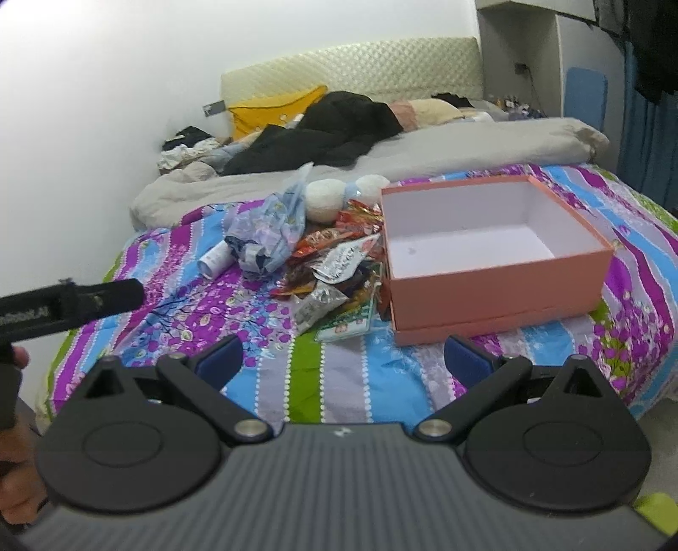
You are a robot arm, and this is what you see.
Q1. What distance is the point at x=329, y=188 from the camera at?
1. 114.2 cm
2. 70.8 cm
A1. 2. 70.8 cm

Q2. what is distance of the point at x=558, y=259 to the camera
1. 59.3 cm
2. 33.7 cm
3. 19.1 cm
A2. 2. 33.7 cm

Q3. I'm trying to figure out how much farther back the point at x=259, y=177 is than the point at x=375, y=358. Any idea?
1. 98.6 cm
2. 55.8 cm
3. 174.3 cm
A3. 2. 55.8 cm

